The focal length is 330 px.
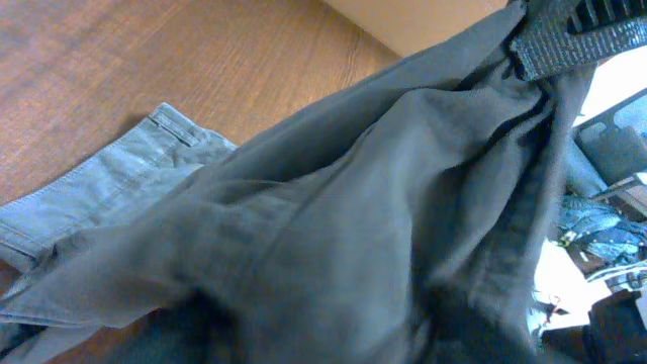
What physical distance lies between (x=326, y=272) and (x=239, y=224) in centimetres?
2.7

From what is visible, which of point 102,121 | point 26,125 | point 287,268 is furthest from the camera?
point 102,121

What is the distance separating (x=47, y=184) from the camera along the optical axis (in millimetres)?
259

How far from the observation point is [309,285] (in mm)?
82

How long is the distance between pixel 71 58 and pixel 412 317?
397 mm

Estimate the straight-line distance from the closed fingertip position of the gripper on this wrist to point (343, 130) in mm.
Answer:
52

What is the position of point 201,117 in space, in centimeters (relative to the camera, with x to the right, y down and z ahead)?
(-13.8, -7.3, 36.9)

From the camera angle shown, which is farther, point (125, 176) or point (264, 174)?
point (125, 176)

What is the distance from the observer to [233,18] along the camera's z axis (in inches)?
19.30

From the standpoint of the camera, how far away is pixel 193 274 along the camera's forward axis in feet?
0.289

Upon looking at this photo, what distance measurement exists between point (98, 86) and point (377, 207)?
1.147 ft

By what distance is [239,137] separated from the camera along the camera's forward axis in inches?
15.09

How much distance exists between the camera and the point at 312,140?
0.107 m

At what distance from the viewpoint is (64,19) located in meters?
0.340

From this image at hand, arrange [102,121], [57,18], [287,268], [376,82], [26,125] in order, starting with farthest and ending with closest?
[57,18], [102,121], [26,125], [376,82], [287,268]

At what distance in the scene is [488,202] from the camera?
0.101m

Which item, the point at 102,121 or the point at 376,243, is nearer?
the point at 376,243

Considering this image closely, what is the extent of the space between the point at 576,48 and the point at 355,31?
642 mm

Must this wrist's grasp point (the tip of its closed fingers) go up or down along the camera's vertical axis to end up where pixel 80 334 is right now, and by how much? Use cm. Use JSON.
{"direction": "down", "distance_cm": 6.8}

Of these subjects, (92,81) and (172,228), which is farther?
(92,81)

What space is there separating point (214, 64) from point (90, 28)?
0.437ft

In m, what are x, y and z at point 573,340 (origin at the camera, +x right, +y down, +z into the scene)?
(0.301, 0.190, 0.391)

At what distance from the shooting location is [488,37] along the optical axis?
9.9 cm

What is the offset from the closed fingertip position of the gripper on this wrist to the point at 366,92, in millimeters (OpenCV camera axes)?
(14, -62, 9)

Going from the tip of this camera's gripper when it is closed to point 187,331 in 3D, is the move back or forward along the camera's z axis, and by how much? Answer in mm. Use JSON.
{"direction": "back", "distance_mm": 26}

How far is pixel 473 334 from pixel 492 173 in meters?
0.057

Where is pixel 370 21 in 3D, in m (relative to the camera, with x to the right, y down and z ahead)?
(0.097, -0.339, 0.687)
